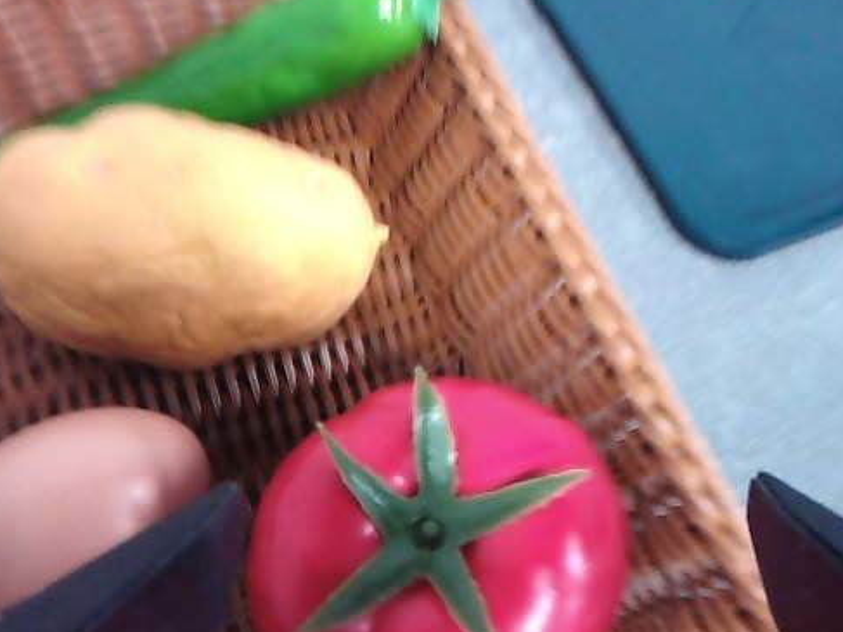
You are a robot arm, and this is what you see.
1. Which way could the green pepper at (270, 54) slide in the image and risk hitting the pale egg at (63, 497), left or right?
left
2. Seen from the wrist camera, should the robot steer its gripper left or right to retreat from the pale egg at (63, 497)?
right
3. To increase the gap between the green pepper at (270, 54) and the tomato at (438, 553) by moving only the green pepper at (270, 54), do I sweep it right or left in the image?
left
